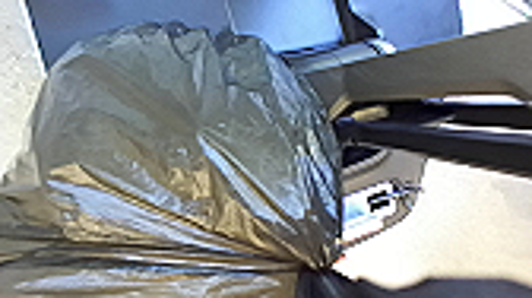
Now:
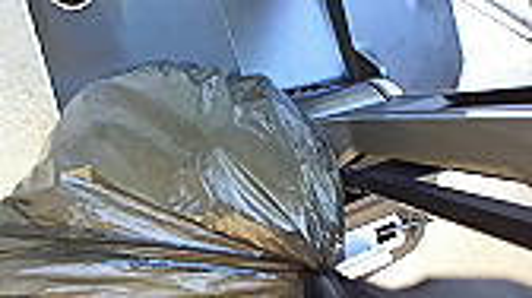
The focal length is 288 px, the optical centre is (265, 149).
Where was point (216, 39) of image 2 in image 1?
out of view
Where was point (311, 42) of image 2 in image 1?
[308, 4]
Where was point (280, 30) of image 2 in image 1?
out of view
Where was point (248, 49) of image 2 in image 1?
[242, 9]
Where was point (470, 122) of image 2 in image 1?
[464, 42]
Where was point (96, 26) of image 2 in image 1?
out of view
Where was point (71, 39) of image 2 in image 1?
out of view
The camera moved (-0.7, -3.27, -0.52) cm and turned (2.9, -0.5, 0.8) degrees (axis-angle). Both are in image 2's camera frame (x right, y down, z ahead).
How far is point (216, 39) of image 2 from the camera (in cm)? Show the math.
Same point in image 1: out of view, so can't triangulate
Estimated depth ≈ 40.6 cm
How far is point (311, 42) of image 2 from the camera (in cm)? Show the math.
Same point in image 1: (308, 4)
Lens distortion: small
Corrected for the turn = (308, 4) rotated by (-2.9, 0.5, -0.8) degrees = (308, 21)
Disparity in y = 21 − 42 = -21 px
Pixels from centre = 21 − 149 = -128 px
Depth = (focal length × move down − pixels from centre × move ahead) ÷ disparity = (288 × (-3.27) − (-128) × (-0.52)) ÷ (-21) = (-941.76 − 66.56) ÷ (-21) = -1008.32 ÷ (-21) = 48.0 cm
